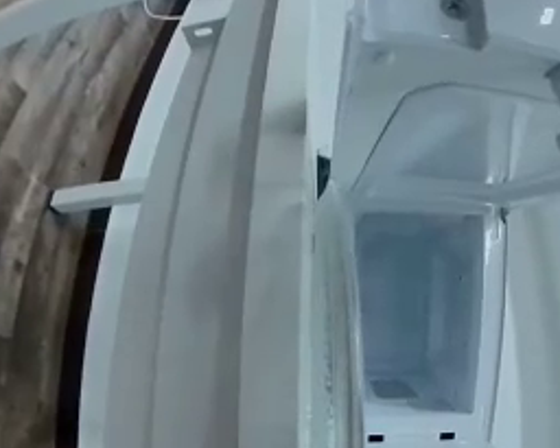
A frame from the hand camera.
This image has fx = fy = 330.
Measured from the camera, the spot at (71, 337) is 0.875 metres away.
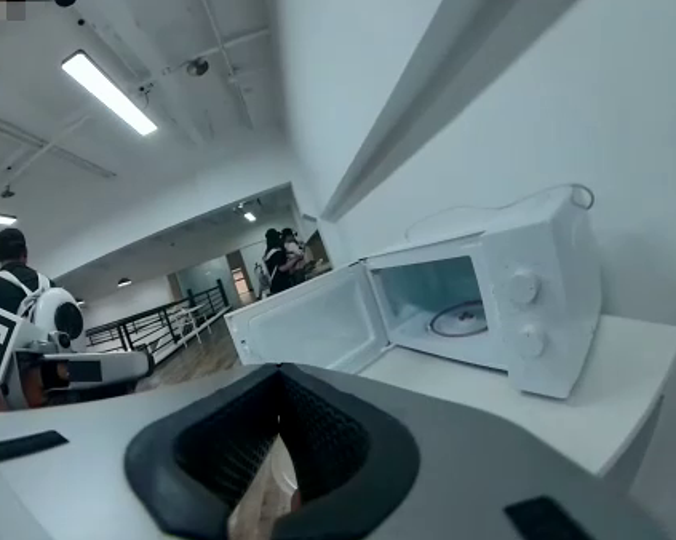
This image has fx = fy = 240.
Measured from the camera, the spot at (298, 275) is 3.323 metres away.
